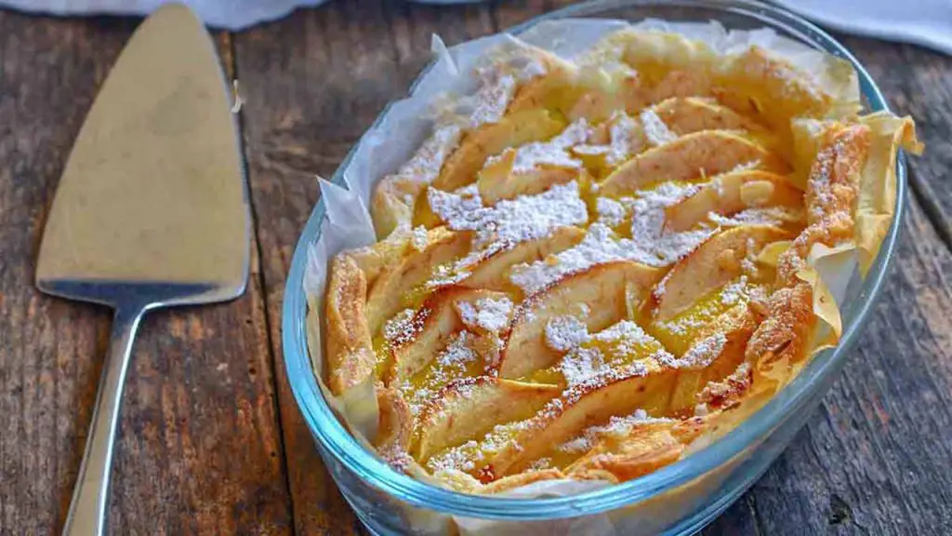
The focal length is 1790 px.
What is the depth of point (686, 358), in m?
0.581
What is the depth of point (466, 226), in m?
0.633
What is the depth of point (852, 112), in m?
0.648
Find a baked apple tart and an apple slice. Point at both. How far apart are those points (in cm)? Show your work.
Baked apple tart: at (609, 259), depth ≈ 61.7 cm
Apple slice: at (587, 412), depth ≈ 57.4 cm
Gap across the image ≈ 5.1 cm
Depth gap = 61.7 - 57.4 = 4.3 cm
Straight-line distance = √(gap across the image² + depth gap²) = √(5.1² + 4.3²) = 6.7 cm
